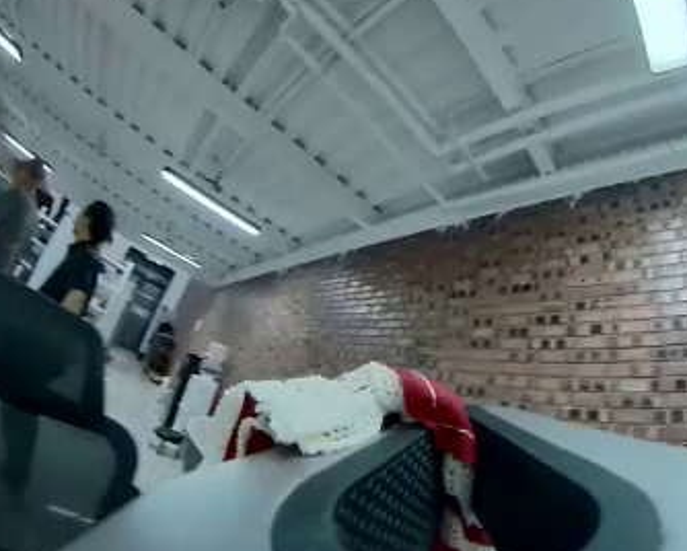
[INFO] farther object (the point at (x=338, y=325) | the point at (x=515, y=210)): the point at (x=338, y=325)
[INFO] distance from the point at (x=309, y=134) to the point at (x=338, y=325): 1.6 meters
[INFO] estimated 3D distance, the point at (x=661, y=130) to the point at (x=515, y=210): 1.1 meters
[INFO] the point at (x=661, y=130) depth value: 1.1 meters
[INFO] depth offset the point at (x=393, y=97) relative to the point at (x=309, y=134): -1.0 meters
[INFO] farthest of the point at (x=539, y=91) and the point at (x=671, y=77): the point at (x=539, y=91)
